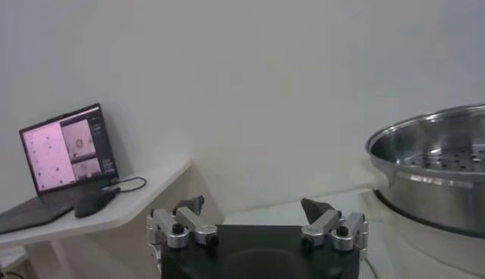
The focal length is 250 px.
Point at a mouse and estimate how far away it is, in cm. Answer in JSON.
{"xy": [95, 201], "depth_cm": 56.3}
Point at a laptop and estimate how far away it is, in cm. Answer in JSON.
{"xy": [66, 142], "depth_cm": 84.9}
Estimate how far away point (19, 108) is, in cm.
90.5
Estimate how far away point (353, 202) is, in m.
0.655
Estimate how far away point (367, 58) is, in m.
0.656
